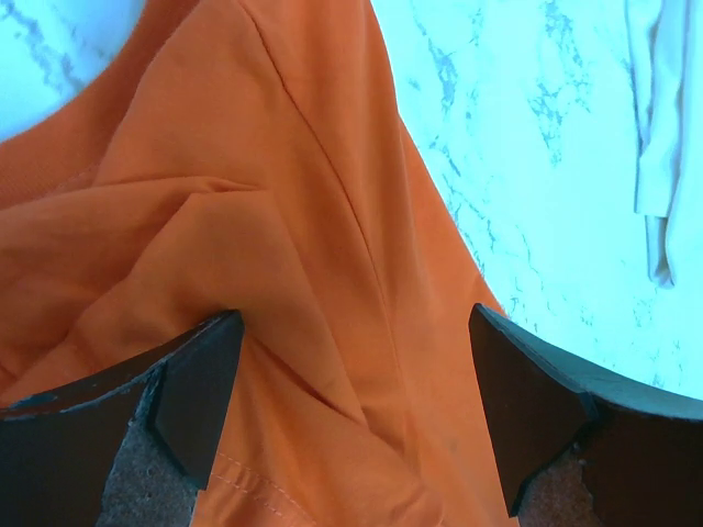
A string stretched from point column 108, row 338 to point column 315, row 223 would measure 75 millimeters.
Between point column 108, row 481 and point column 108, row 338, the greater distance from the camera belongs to point column 108, row 338.
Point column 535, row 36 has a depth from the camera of 236 millimeters.
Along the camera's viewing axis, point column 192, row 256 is 130 millimeters out.
